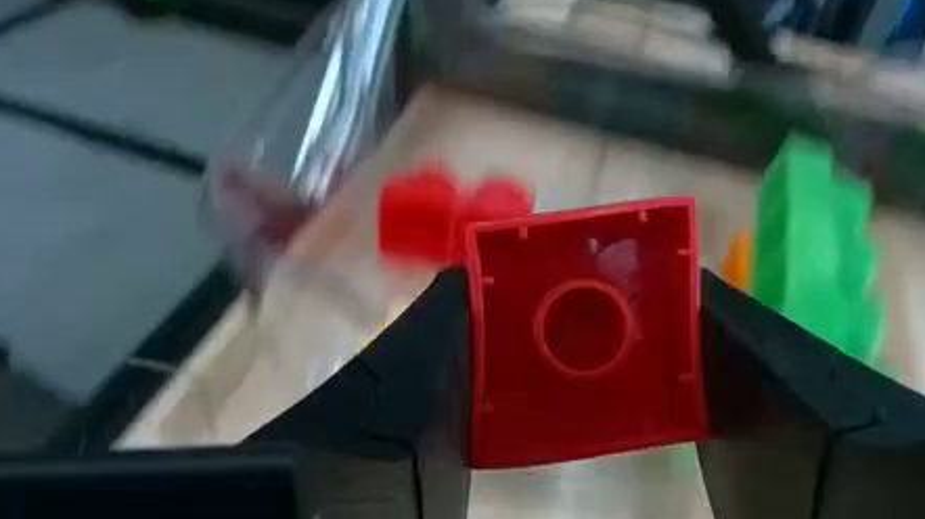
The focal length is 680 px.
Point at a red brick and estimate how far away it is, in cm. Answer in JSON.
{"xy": [582, 325], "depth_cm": 9.4}
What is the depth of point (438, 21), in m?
0.354
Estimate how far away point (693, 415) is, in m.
0.089
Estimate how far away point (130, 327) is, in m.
1.193
